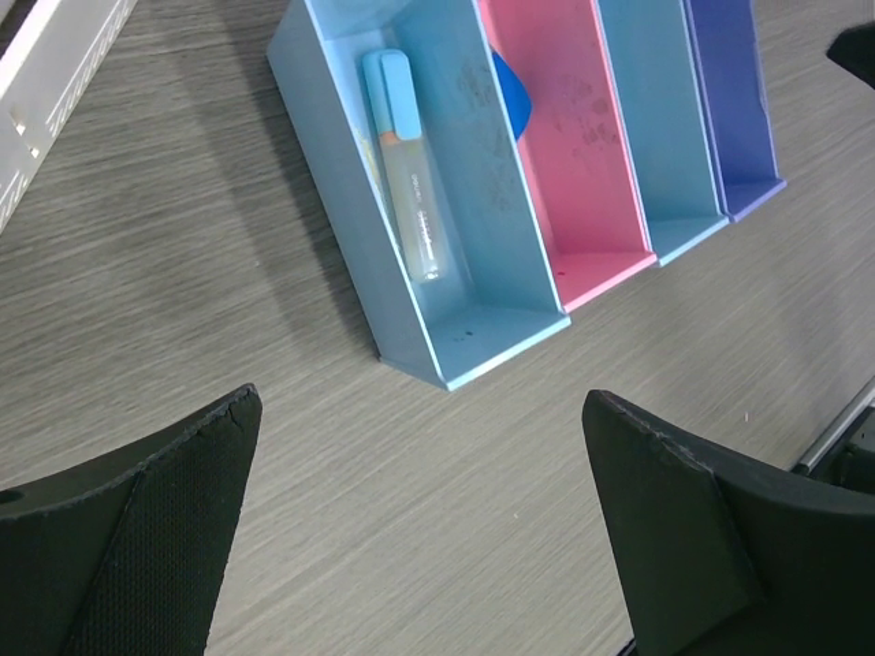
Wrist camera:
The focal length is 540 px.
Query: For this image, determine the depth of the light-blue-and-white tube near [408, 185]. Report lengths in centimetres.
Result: ~27.6 centimetres
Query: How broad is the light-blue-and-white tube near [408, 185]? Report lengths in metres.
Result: ~0.023 metres
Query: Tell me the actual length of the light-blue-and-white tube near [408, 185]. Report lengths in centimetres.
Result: ~11.5 centimetres
